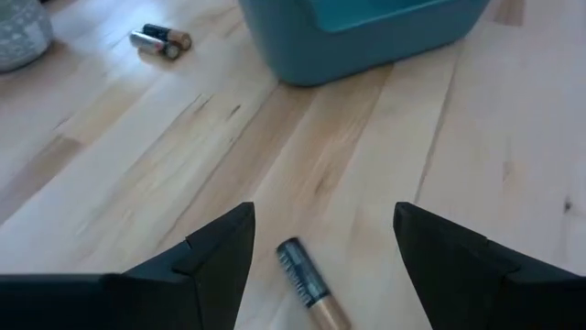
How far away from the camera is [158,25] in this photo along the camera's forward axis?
29.7 cm

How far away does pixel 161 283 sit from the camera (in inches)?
2.09

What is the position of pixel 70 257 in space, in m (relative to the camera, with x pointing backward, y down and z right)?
(-0.162, 0.049, -0.124)

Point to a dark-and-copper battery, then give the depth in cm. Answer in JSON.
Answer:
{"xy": [309, 291], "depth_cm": 13.5}

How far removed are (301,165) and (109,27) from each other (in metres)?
0.27

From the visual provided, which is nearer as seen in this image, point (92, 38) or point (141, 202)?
point (141, 202)

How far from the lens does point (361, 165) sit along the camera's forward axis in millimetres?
186

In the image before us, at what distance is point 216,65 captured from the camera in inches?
9.96

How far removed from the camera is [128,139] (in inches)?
8.25

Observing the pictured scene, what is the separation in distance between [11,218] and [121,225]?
0.233 ft

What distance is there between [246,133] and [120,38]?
0.19 m

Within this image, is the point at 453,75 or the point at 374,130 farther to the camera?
the point at 453,75

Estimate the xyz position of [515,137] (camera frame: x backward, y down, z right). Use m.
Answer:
(-0.191, -0.019, 0.143)

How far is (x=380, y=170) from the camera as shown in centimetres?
18.2

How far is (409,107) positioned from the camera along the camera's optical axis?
211 millimetres

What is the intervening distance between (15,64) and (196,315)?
32.2cm

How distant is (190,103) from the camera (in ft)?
0.75

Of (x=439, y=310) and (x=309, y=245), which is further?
(x=309, y=245)
